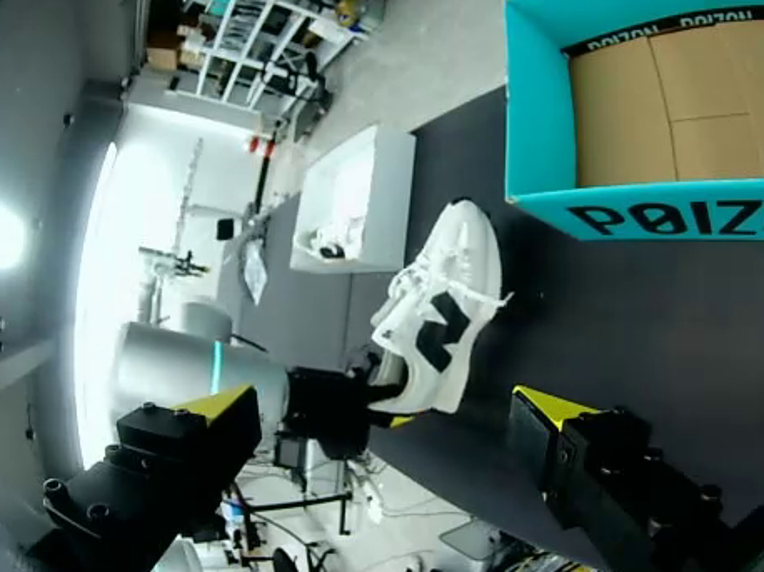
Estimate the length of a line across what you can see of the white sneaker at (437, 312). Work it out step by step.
Actual size ≈ 12.1 cm
Endpoints: (390, 291), (478, 331)
Size in the image = √((478 − 390)² + (331 − 291)²) = 97 px
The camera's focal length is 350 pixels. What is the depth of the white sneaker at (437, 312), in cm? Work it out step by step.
Distance = focal length × actual size / size in the image = 350 × 12.1 / 97 = 43.7 cm
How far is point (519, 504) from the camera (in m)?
0.38
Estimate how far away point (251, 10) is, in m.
2.60
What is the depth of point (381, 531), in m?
1.71
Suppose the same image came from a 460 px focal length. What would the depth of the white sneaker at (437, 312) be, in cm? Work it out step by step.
Distance = focal length × actual size / size in the image = 460 × 12.1 / 97 = 57.4 cm
